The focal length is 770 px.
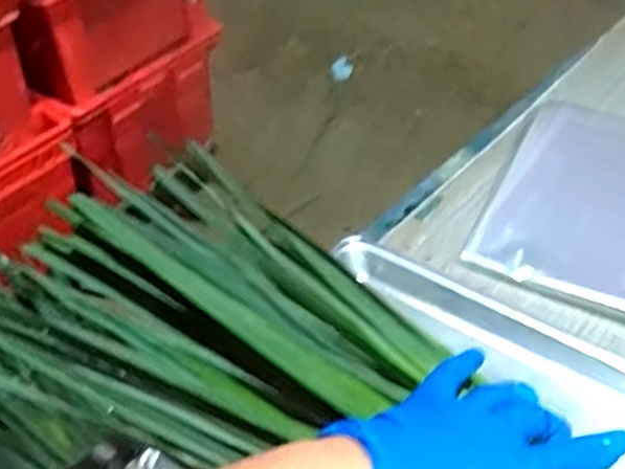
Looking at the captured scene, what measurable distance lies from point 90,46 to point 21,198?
1.051 ft

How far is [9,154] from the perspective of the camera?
1.369 m

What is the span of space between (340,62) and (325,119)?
0.306m

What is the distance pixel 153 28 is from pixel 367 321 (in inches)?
48.94

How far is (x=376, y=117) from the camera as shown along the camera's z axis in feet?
7.392

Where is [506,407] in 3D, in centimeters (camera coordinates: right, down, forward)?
(10.6, 9.5, 41.8)

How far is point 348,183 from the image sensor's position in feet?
6.557

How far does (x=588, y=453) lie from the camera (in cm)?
40.3

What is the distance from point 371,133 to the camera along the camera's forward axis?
219.8cm

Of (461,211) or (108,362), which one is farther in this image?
(461,211)

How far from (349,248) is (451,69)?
6.564 feet

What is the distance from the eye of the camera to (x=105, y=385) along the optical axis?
1.672 ft

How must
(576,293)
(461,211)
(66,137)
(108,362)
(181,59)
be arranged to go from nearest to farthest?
1. (108,362)
2. (576,293)
3. (461,211)
4. (66,137)
5. (181,59)

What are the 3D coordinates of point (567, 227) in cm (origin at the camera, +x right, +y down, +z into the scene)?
(26.2, -0.7, 78.4)

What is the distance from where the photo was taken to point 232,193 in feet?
2.089

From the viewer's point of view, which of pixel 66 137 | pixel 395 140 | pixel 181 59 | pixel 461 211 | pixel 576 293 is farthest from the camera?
pixel 395 140

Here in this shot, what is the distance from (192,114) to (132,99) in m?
0.190

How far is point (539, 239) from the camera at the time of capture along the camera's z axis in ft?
2.533

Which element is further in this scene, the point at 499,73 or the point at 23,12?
the point at 499,73

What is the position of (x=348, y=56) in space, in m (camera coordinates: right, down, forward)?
(0.115, -0.575, 2.480)

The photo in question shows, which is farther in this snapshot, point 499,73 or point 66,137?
point 499,73

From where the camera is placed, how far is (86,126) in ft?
5.021

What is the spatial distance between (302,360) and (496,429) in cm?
12.5
